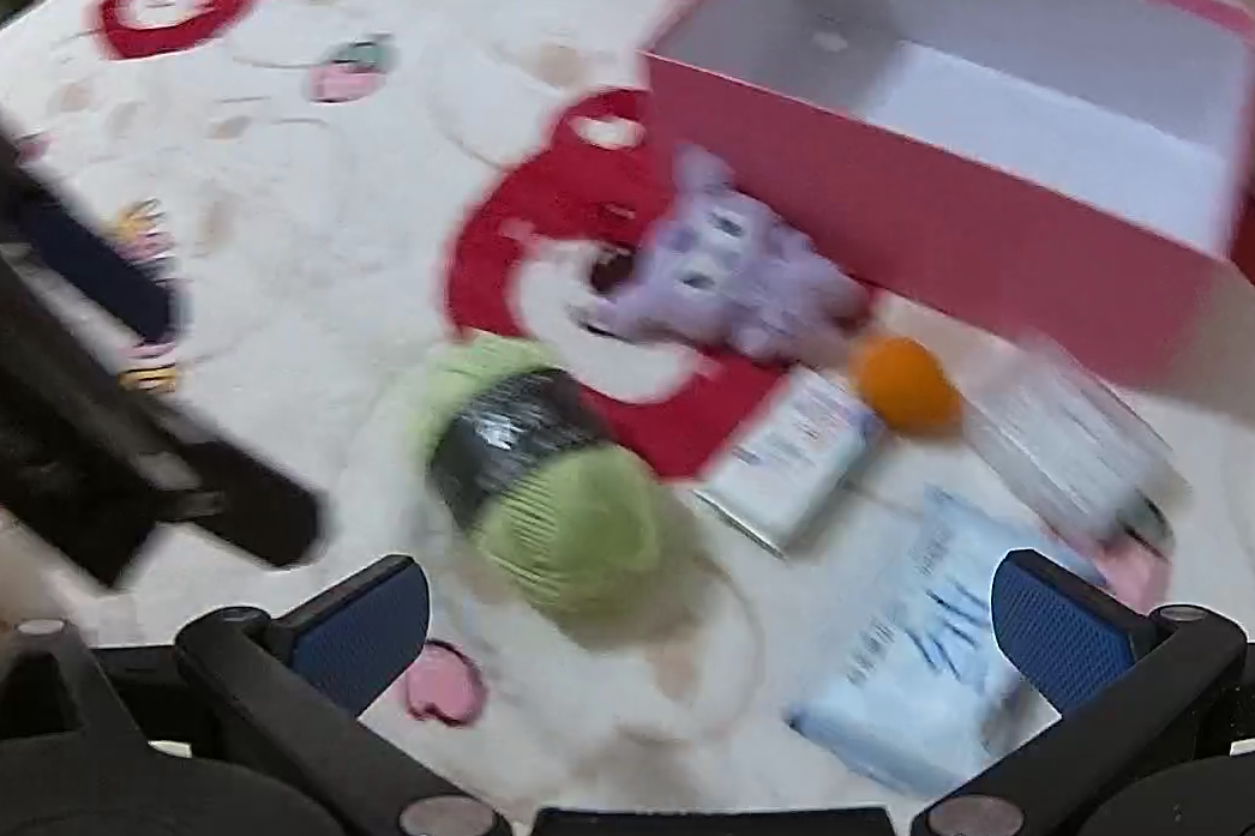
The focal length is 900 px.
Operator: Point to a small white packet. Write "NOT_FOUND" for anything that's not in the picture.
Robot: (x=798, y=453)
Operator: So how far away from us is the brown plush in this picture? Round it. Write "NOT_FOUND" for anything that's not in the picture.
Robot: NOT_FOUND
Operator: Where in the image can you see the blue wipes pack? Write "NOT_FOUND" for anything that's not in the picture.
Robot: (x=936, y=645)
